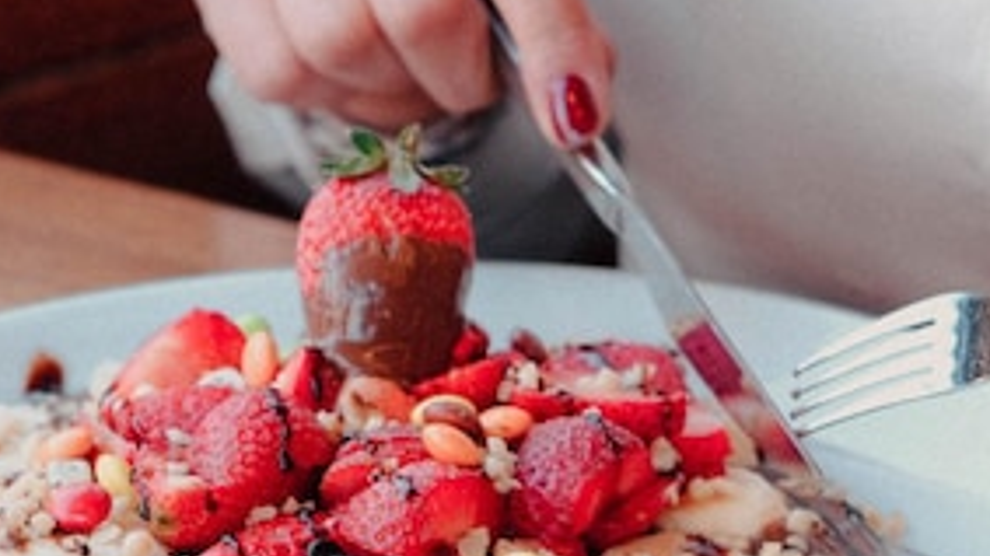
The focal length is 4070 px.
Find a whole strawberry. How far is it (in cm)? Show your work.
Location: (386, 260)
Edge pixels: (383, 138), (386, 375)
Size in the image = sqrt((386 - 383)^2 + (375 - 138)^2) = 237 px
True size ≈ 4.5 cm
Depth = focal length * true size / size in the image = 4070 * 4.5 / 237 = 77.3 cm
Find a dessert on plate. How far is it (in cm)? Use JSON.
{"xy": [386, 543], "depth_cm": 70.3}
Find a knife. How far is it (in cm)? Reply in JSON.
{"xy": [666, 281], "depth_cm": 81.9}
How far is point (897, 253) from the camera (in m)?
0.95
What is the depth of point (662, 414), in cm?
75.6
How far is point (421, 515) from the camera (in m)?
0.70
